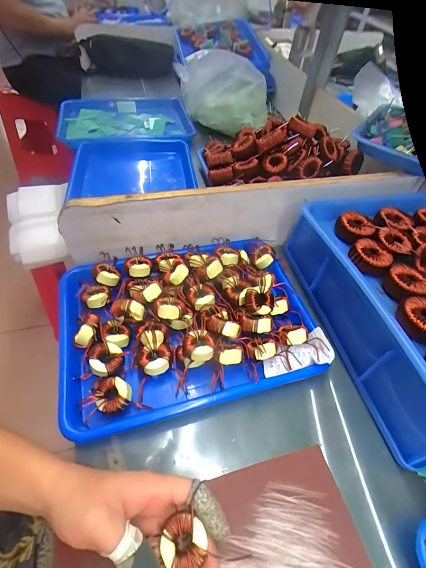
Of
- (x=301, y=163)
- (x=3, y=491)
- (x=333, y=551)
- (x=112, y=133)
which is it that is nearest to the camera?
(x=3, y=491)

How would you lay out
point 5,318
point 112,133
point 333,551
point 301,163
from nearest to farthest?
point 333,551 → point 301,163 → point 112,133 → point 5,318

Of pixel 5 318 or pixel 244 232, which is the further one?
pixel 5 318

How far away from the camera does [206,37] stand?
2.809 feet

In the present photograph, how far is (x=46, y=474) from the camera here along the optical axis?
0.871 feet

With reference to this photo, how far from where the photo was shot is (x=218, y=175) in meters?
0.58

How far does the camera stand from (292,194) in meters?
0.46

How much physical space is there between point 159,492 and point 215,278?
0.882ft

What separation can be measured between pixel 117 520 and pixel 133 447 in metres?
0.10

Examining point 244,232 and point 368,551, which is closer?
point 368,551

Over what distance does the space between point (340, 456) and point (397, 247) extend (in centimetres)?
26.0

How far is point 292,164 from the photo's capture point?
0.56 metres

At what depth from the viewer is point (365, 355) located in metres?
0.38

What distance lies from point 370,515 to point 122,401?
0.912 feet

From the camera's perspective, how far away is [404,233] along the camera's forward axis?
0.41 m

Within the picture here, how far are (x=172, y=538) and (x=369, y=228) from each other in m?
0.41

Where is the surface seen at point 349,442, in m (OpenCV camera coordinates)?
(0.155, 0.180, 0.341)

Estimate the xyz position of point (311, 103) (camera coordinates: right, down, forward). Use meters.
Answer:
(0.242, -0.442, 0.738)

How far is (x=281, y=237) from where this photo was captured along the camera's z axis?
534mm

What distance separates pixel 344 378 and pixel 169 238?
32.0cm

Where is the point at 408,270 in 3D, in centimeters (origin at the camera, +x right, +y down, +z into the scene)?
(23.4, -1.6, 36.0)

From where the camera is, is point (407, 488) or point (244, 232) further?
point (244, 232)

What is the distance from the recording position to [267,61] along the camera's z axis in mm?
800
